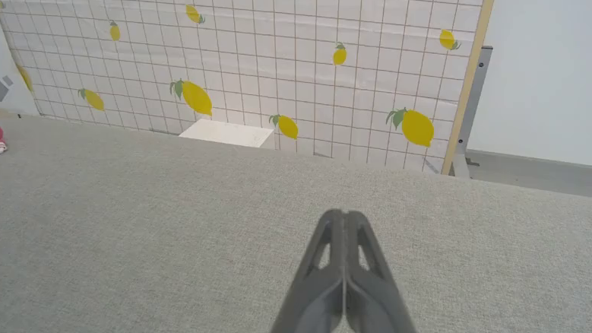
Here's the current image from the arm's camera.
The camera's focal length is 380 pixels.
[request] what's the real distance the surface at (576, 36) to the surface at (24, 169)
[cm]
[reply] Roughly 111.8 centimetres
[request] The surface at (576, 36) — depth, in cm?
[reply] Roughly 86.1 centimetres
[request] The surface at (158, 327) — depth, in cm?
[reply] Roughly 25.3 centimetres
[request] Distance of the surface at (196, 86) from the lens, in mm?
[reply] Roughly 1041 millimetres
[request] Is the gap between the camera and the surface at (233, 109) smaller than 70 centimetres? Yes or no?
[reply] No
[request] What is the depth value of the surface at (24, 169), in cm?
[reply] Roughly 43.2 centimetres
